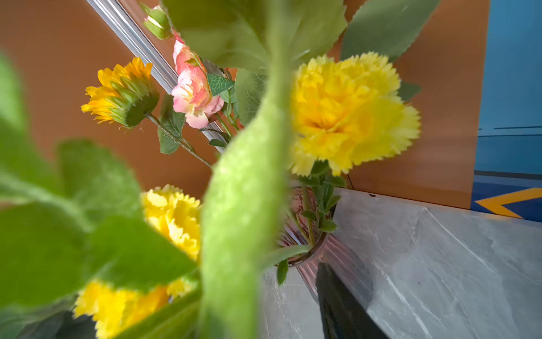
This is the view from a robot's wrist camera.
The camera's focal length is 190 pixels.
measured depth of the spot at (67, 27): 16.7 inches
the spot at (449, 25) camera depth: 7.7 inches
the spot at (49, 101) minus the spot at (475, 313) depth: 6.5 inches
